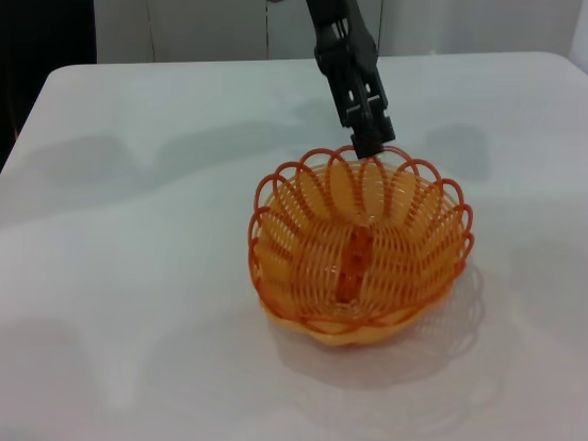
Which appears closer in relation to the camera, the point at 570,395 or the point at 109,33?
the point at 570,395

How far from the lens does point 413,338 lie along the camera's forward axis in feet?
1.268

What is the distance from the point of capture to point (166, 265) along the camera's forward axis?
0.437 metres

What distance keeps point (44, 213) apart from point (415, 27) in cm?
114.8

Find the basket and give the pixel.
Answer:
[359,244]

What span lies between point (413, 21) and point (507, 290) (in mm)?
1159

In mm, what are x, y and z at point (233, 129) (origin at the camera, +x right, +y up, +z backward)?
(-57, 86, -605)

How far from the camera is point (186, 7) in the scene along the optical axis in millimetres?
1698

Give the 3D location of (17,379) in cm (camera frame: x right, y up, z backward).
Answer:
(-15.0, -8.6, -35.4)

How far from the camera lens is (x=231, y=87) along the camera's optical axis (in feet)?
2.242

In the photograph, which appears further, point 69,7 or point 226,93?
point 69,7

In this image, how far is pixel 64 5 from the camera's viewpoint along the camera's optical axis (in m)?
1.366

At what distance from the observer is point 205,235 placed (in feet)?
1.530

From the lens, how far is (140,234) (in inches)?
18.32

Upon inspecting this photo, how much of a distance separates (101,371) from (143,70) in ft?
1.435

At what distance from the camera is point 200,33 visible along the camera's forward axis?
5.715 feet

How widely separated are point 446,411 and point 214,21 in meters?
1.554
